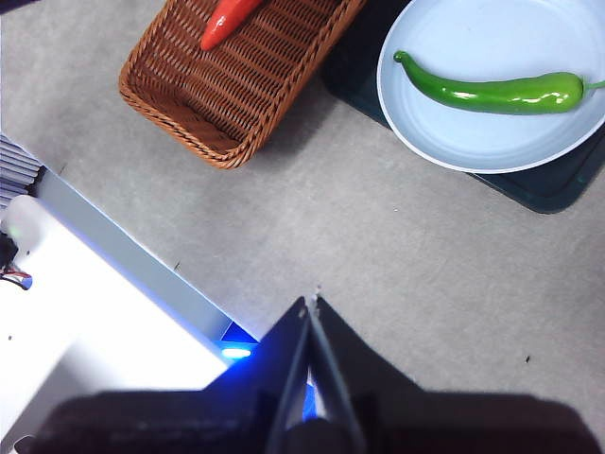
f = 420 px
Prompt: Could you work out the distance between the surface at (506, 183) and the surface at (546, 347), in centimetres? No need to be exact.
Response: about 14 centimeters

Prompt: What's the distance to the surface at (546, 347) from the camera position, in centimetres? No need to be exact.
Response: about 34 centimeters

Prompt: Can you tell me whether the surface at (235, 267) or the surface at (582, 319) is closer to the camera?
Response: the surface at (582, 319)

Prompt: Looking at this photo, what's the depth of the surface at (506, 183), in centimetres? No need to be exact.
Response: about 37 centimeters

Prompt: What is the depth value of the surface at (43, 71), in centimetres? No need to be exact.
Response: about 59 centimeters

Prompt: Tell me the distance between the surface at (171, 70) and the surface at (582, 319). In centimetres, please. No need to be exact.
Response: about 47 centimeters

